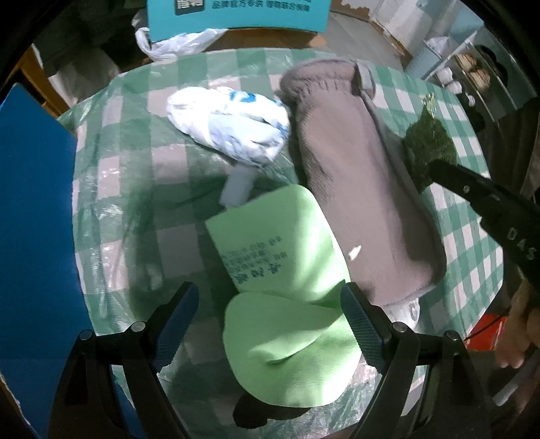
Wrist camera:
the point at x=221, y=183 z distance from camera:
15.3 cm.
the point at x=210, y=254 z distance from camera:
14.4 cm.
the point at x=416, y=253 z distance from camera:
12.3 cm.
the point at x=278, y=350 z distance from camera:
11.9 cm.
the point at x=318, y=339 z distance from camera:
12.7 cm.
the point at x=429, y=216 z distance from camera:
12.6 cm.
